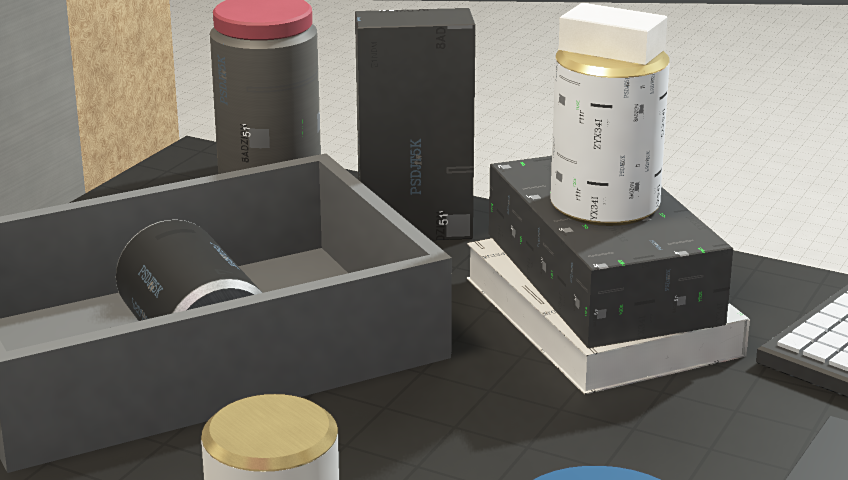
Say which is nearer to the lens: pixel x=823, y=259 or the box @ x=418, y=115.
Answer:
The box @ x=418, y=115
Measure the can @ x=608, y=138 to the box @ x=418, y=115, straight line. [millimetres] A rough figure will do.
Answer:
208 mm
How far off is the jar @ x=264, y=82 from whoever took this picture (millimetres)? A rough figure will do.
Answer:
1294 mm
